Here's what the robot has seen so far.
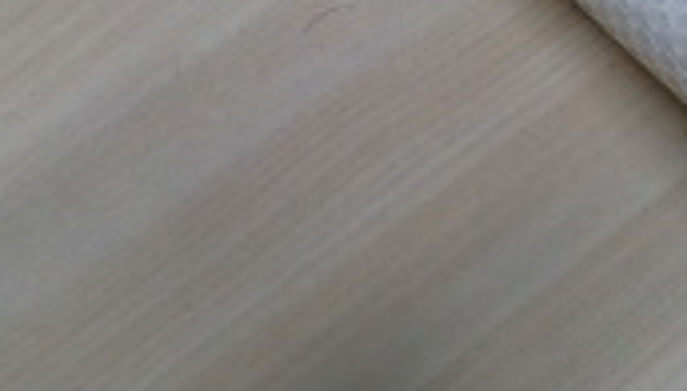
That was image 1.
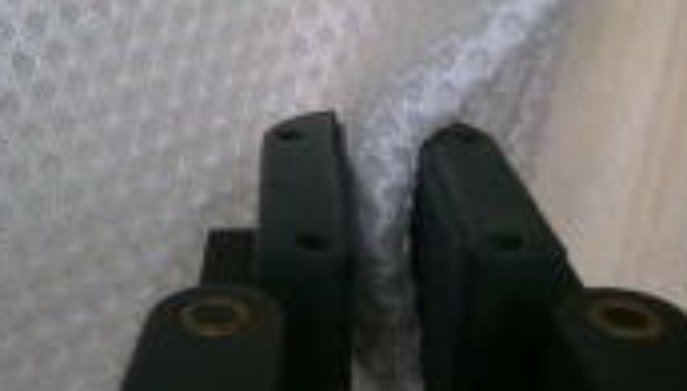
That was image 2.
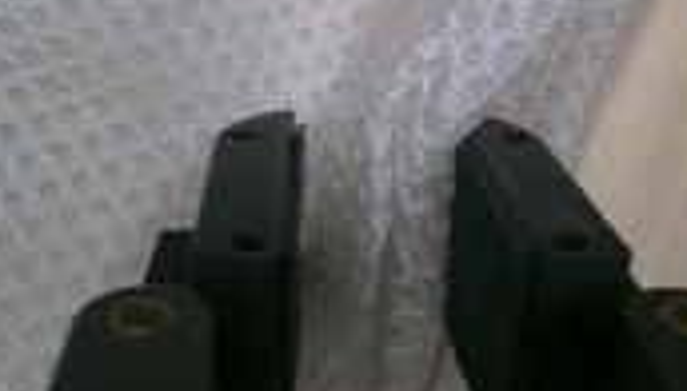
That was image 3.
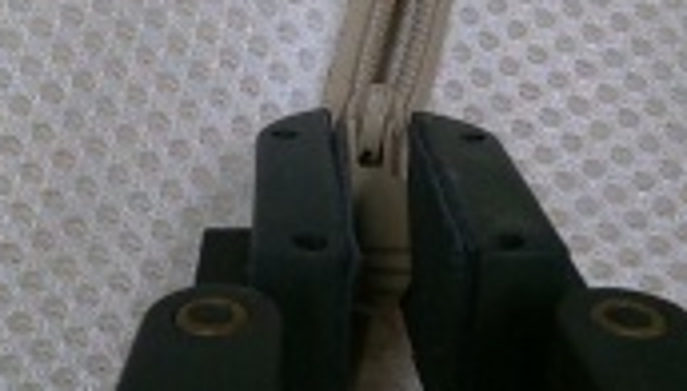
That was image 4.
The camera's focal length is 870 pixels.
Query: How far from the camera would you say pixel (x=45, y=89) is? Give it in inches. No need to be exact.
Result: About 4 inches from the camera.
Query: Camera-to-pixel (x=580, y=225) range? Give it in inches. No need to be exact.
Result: Estimated at 4 inches.
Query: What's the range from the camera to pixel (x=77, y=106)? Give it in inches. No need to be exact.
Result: Depth: 4 inches.
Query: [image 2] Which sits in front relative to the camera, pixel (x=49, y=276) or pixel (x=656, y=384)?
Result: Closer: pixel (x=656, y=384)
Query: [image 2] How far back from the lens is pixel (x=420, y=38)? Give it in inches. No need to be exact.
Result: Looks like 4 inches.
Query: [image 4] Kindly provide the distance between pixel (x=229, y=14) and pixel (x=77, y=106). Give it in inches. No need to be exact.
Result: Around 1 inch, point to point.
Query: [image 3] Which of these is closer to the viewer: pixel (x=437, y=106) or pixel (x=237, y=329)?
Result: The nearer one is pixel (x=237, y=329).
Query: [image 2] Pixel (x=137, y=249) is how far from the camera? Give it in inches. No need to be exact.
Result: Somewhere near 4 inches.
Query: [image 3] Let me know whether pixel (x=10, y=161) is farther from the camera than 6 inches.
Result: Nope
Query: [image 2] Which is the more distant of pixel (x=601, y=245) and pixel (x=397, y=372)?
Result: Pixel (x=601, y=245) is further.
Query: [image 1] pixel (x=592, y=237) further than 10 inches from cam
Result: Nope
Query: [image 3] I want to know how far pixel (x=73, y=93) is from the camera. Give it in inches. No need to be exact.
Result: It's 4 inches away.
